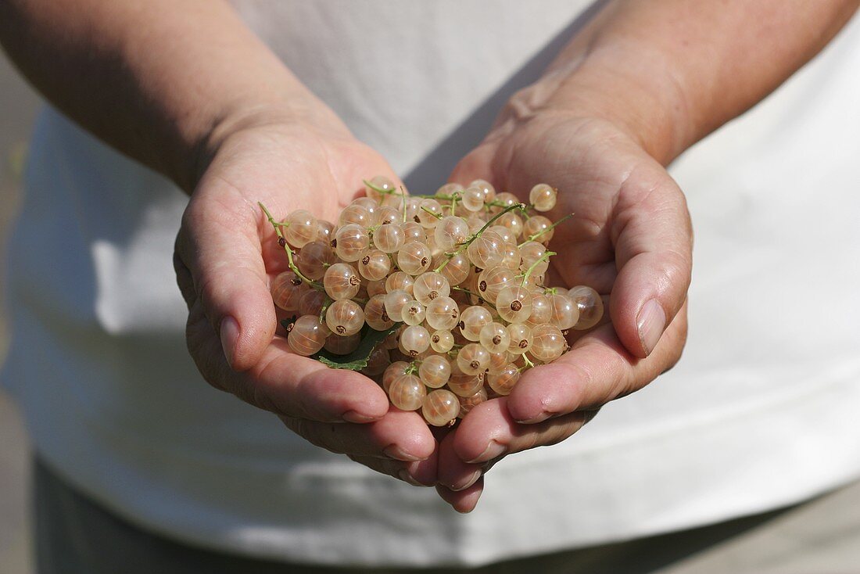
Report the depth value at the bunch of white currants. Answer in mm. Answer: 462 millimetres
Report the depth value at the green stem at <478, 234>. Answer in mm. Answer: 467 millimetres
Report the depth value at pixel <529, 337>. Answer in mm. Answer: 460 millimetres
